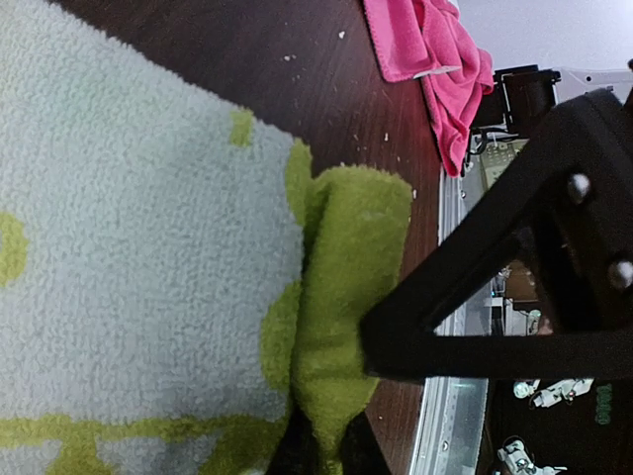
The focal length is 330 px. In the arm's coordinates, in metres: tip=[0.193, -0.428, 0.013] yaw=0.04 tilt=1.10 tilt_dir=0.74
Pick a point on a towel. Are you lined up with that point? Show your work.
Towel: pixel (174, 241)
Where the gripper would land if lowered straight down: (328, 419)
Gap right in the picture ≈ -0.056 m
Gap up in the picture ≈ 0.045 m
Picture right, in the arm's axes = (cos(yaw), sin(yaw)) = (cos(0.04), sin(0.04)) = (0.999, 0.040)
Picture up, in the arm's axes = (-sin(yaw), cos(yaw)) = (-0.040, 0.999)
Move = gap right × picture right + gap up × picture up = -0.056 × (0.999, 0.040) + 0.045 × (-0.040, 0.999) = (-0.058, 0.043) m
New position = tip + move = (0.193, -0.428) + (-0.058, 0.043) = (0.135, -0.385) m
Length of the move = √((-0.058)² + 0.043²) = 0.072 m
Lined up (within 0.02 m)? 0.072 ≥ 0.02, so no
